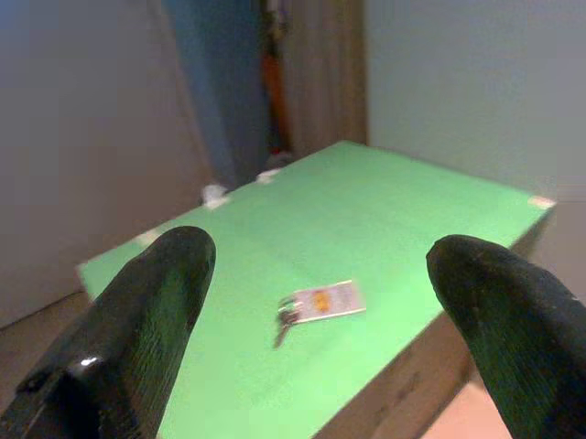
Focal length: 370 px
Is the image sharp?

No, the image is rather blurry and soft.

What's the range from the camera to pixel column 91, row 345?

About 2.2 inches.

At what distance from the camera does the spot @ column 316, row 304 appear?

I'd estimate 18.5 inches.

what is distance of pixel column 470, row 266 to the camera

Close to 3.3 inches.

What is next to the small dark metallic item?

A pale, flat rectangular item with an orange patch is next to it.

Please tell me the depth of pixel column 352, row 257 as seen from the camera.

Maybe 21.0 inches.

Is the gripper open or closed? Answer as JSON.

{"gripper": "open"}

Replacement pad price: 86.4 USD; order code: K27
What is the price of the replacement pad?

The replacement pad costs 86.4 USD.

